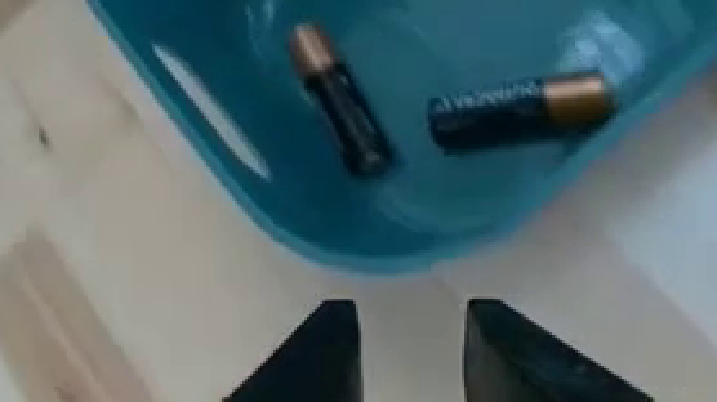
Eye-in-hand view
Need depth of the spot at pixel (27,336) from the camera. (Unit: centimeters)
28.3cm
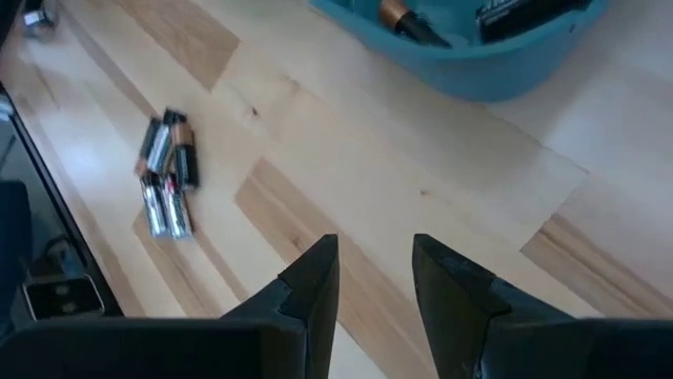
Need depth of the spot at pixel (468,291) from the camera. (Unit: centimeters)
6.9cm
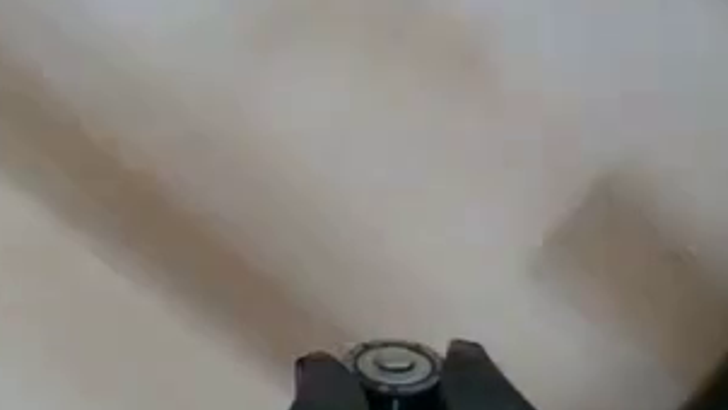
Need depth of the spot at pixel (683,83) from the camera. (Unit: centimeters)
18.0cm
